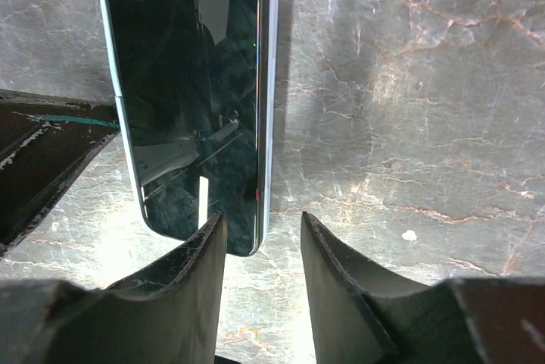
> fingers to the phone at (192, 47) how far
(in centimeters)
~8.2 centimetres.
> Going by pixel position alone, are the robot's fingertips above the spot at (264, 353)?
Yes.
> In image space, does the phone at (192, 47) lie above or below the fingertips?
Above.
